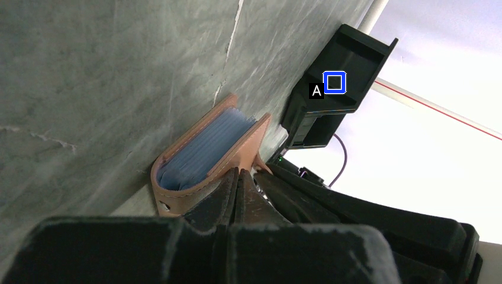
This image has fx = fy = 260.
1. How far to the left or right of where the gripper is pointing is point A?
10.8 cm to the right
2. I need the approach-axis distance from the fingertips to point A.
17.6 cm
